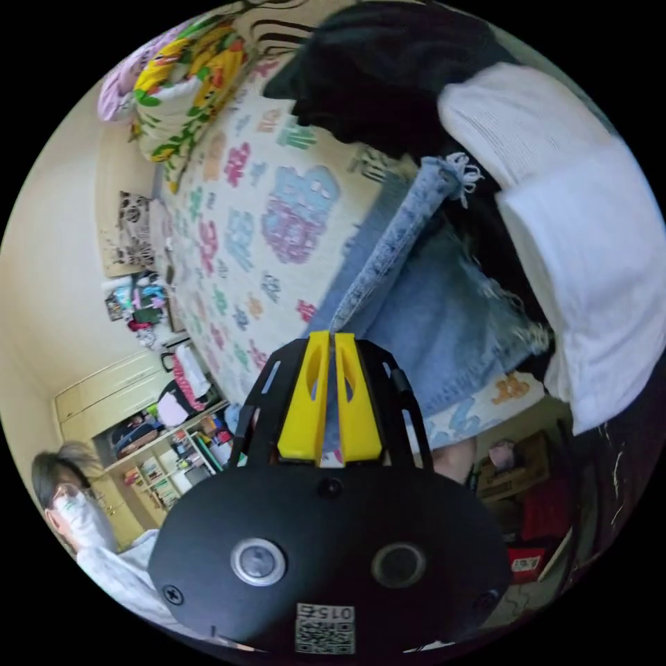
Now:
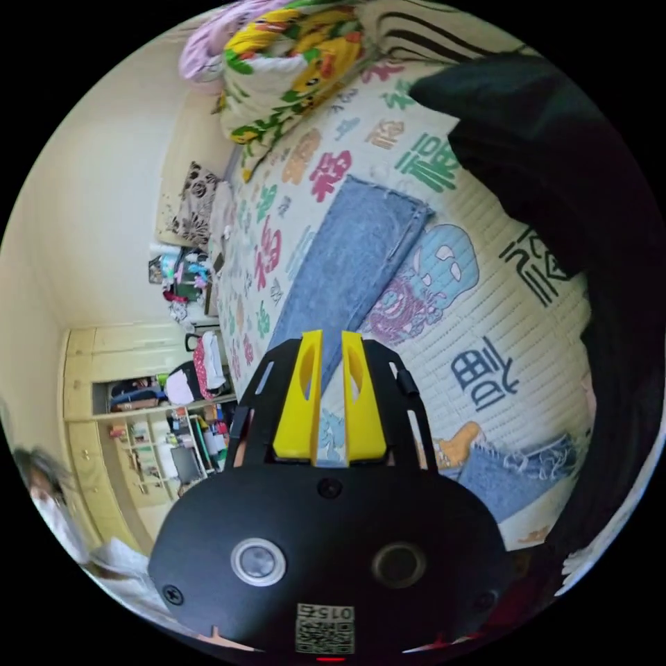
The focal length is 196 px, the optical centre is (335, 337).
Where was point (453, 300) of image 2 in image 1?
[329, 212]
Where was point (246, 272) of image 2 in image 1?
[195, 268]
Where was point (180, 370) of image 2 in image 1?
[166, 393]
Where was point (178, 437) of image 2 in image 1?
[187, 459]
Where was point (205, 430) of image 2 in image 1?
[210, 444]
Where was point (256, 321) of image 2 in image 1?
[215, 304]
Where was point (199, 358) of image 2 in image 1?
[180, 374]
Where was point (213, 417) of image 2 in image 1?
[212, 429]
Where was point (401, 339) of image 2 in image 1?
[308, 255]
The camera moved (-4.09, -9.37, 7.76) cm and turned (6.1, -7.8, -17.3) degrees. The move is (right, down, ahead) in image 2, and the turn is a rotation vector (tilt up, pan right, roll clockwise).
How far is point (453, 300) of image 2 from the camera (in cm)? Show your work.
Match in image 1: (329, 212)
Lens distortion: too large to triangulate
Estimated depth: about 16.3 cm
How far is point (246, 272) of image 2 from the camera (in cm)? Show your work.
Match in image 1: (195, 268)
Lens distortion: too large to triangulate
Estimated depth: about 60.3 cm
